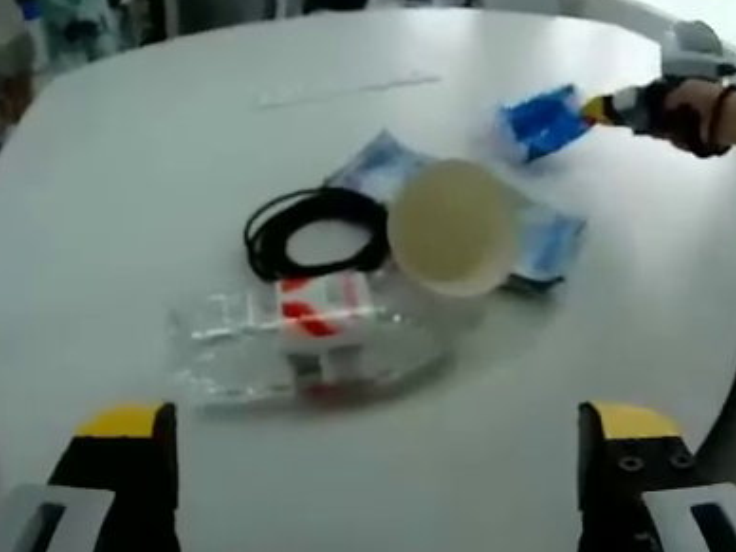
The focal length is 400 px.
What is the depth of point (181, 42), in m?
0.816
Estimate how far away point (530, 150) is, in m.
0.395
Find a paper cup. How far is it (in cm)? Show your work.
Pixel: (454, 230)
Edges: (453, 160), (453, 296)
Apparent span = 296 − 160 = 136 px
Actual span ≈ 7.0 cm
Depth = focal length × actual span / apparent span = 400 × 7.0 / 136 = 20.6 cm
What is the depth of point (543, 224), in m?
0.321
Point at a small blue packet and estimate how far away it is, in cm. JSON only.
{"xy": [537, 126], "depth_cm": 40.7}
